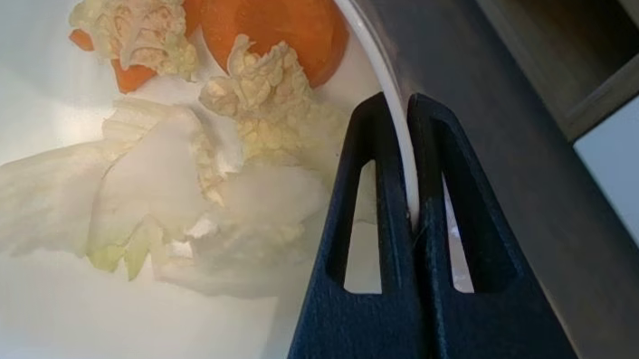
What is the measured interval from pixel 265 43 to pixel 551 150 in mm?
544

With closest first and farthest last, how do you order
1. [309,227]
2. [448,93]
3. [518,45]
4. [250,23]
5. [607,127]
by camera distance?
[250,23]
[309,227]
[607,127]
[518,45]
[448,93]

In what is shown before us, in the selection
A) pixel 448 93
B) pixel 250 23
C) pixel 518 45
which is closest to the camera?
pixel 250 23

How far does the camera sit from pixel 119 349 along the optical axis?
0.485 feet

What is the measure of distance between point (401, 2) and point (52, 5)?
22.65 inches

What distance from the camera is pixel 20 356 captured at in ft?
0.455

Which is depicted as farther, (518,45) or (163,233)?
(518,45)

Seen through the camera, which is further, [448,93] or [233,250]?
[448,93]

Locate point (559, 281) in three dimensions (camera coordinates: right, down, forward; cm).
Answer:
(23.8, 10.1, 56.9)

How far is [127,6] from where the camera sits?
5.53 inches

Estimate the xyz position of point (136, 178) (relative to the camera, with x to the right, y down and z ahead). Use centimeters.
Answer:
(-4.7, -0.1, 15.3)

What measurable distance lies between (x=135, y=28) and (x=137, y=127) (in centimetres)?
2.7

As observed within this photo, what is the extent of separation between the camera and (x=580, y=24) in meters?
0.488

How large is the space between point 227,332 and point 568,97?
41.3cm

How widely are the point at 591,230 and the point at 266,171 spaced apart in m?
0.527

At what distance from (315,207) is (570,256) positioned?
1.636 feet

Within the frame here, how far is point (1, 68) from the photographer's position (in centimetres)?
14.3

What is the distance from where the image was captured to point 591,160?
0.471 m

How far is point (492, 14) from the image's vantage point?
507 mm

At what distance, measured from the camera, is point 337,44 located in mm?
129

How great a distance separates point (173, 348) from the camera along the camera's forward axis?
0.151 metres

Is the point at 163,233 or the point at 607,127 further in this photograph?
the point at 607,127

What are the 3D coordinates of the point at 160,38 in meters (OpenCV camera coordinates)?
(-0.038, -0.034, 0.141)
